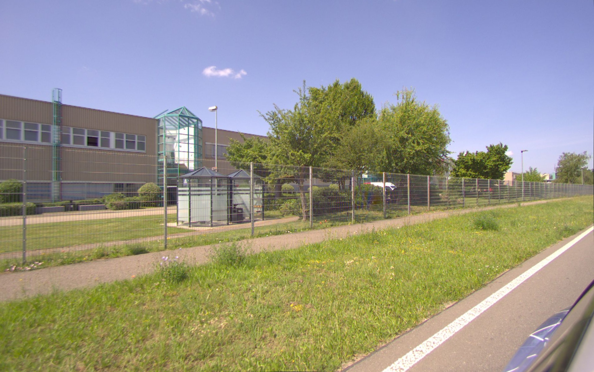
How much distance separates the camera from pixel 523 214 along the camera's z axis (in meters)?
15.1

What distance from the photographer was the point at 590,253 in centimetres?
680

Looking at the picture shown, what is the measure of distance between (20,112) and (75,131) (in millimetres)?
4462

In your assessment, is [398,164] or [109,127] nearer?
[398,164]

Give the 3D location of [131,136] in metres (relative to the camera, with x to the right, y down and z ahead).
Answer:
(-18.71, -5.10, 35.67)

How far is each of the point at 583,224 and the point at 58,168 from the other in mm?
38862

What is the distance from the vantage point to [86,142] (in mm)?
32462

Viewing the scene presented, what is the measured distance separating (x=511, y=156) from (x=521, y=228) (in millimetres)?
43977

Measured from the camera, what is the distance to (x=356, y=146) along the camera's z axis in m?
16.5

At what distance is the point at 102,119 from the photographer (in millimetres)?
33553

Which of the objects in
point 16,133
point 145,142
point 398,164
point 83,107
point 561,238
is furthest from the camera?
point 145,142

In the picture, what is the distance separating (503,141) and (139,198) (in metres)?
50.6

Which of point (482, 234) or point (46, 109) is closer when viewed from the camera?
point (482, 234)

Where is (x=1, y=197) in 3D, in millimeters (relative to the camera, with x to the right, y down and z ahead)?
(-23459, 1186, 24669)

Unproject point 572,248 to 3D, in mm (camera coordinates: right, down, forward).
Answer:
(6579, 1494, 7221)

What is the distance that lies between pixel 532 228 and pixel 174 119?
41.4m

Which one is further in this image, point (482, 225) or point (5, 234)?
point (5, 234)

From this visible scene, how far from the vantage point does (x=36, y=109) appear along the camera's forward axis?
29576 mm

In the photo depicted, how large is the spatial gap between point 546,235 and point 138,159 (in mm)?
37661

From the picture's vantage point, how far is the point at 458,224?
11.1 metres

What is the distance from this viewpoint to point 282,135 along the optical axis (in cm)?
1162

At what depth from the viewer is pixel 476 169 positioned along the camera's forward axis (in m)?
47.4

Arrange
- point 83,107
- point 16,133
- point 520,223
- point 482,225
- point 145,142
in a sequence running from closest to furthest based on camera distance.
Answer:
1. point 482,225
2. point 520,223
3. point 16,133
4. point 83,107
5. point 145,142
